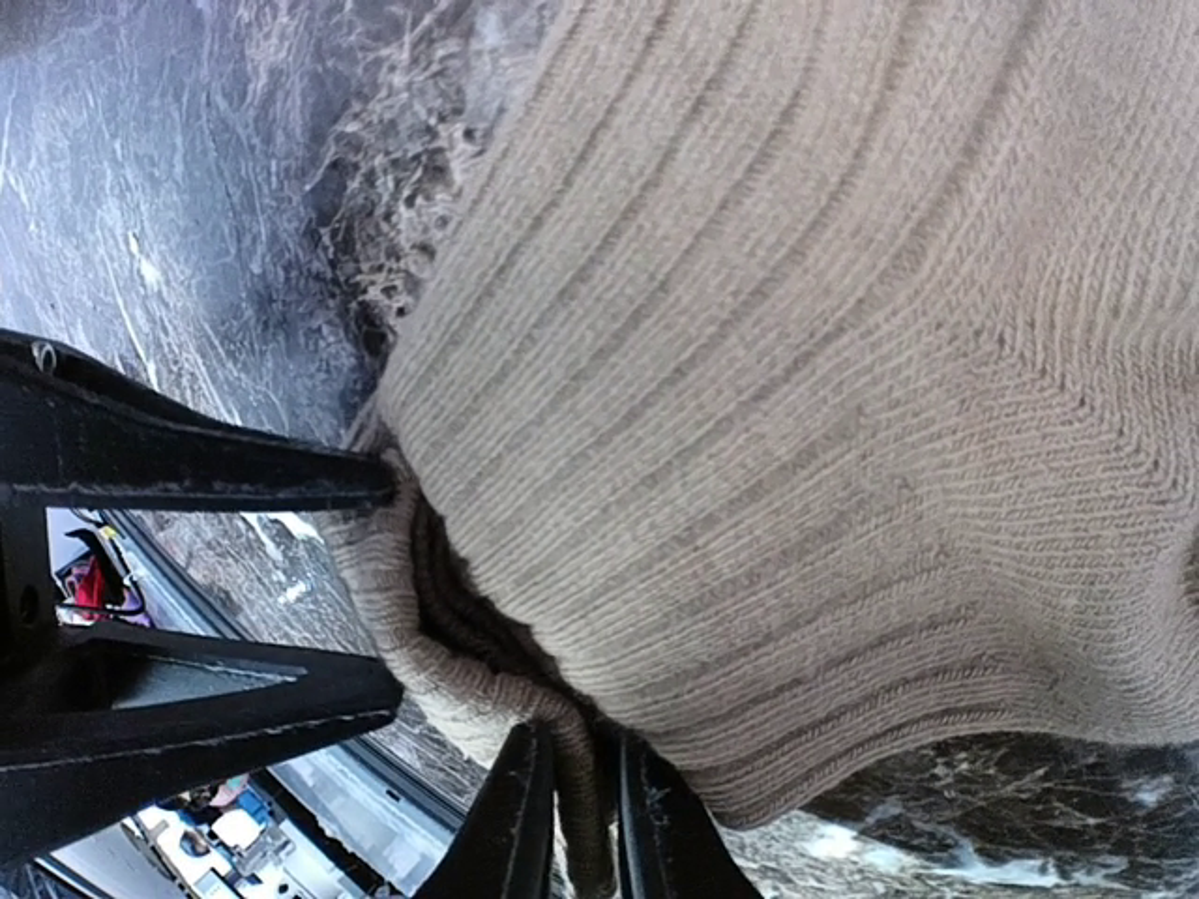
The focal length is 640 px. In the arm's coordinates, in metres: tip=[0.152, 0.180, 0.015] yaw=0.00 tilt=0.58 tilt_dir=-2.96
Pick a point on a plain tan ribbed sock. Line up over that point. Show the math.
Plain tan ribbed sock: pixel (789, 394)
Where the gripper would land: (584, 774)
Error right in the picture ≈ 0.019 m
Error up in the picture ≈ 0.071 m
Picture right, in the arm's axes = (cos(yaw), sin(yaw)) = (cos(0.00), sin(0.00)) = (1.000, 0.000)
Picture up, in the arm's axes = (-sin(yaw), cos(yaw)) = (0.000, 1.000)
Move = error right × picture right + error up × picture up = 0.019 × (1.000, 0.000) + 0.071 × (0.000, 1.000) = (0.019, 0.071) m
Goal = tip + move = (0.152, 0.180) + (0.019, 0.071) = (0.171, 0.251) m
Distance to move = √(0.019² + 0.071²) = 0.073 m
Lined up to begin with (within 0.02 m)? 0.073 ≥ 0.02, so no
